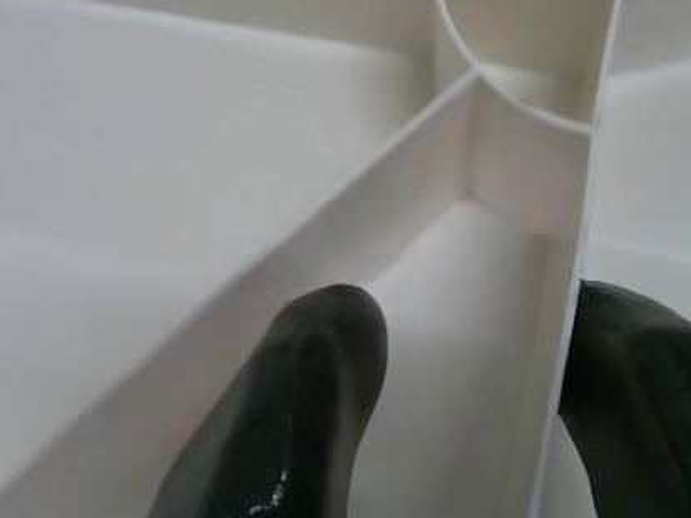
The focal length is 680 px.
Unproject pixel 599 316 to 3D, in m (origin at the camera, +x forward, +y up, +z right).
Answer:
(0.077, -0.007, 0.030)

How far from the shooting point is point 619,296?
81mm

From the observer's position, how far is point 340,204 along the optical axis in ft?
0.394

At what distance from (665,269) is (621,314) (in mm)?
53

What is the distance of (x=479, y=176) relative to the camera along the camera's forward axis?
0.425 ft

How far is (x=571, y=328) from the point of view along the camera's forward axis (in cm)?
8.1

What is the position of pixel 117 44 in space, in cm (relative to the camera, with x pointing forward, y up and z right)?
(17.1, 5.2, -5.5)

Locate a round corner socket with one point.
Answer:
[526, 15]

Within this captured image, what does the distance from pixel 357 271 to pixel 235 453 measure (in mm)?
65

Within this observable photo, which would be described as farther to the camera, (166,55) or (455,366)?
(166,55)

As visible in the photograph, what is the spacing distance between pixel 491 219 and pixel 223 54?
7.8 centimetres

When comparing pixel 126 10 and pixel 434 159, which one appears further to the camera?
pixel 126 10

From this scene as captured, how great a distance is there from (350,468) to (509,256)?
0.064 meters

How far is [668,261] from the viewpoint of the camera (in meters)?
0.121

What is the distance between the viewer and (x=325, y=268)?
0.122 meters

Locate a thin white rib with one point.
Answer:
(588, 221)

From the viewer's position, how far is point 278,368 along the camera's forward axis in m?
0.072

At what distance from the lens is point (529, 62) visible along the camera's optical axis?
14.0 centimetres

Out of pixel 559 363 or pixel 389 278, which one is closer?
pixel 559 363
